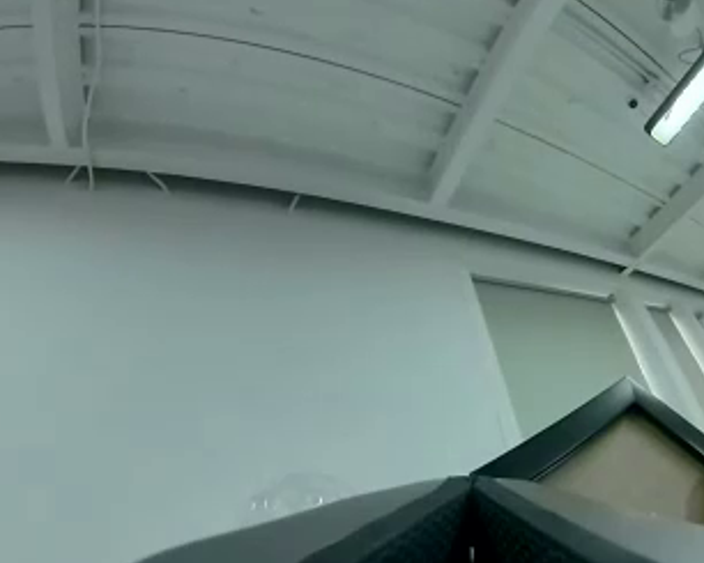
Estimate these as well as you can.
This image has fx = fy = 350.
dist the spot at (x=316, y=355) to the spot at (x=481, y=357), in m? Number only. Answer: 0.76
Please report the distance between the lens and the spot at (x=481, y=357). Use m. Number only. Answer: 1.51
how far away is the spot at (x=360, y=106) from the camera in this shot
Use m. Number only. Answer: 1.63
distance from the spot at (x=360, y=106) to the spot at (x=546, y=290), in m? Number only. Answer: 1.64
What depth does the camera see the spot at (x=546, y=290) at, in m? Number only. Answer: 2.09
Camera-to-spot at (x=307, y=361) range, in m? Number only. Answer: 1.34
So is the spot at (x=562, y=26) further from the camera than 0.7 m, would you say? Answer: yes
What's the spatial distance between the spot at (x=307, y=361) and the spot at (x=562, y=26), in m? Number only. Answer: 1.86
